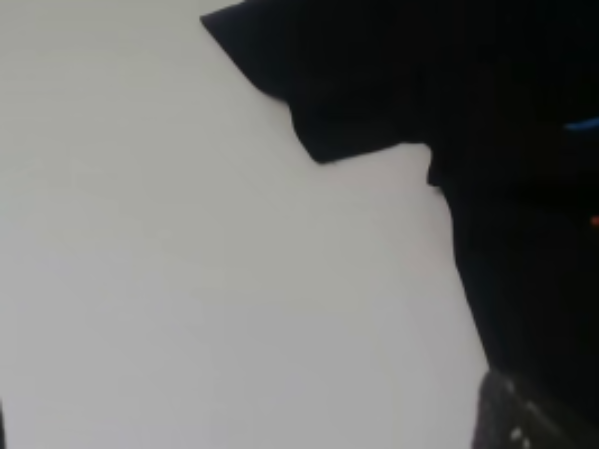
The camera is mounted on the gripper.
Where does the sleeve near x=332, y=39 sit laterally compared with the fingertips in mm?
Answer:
Best guess: 83mm right.
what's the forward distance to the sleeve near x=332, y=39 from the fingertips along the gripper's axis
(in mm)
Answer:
436mm forward.
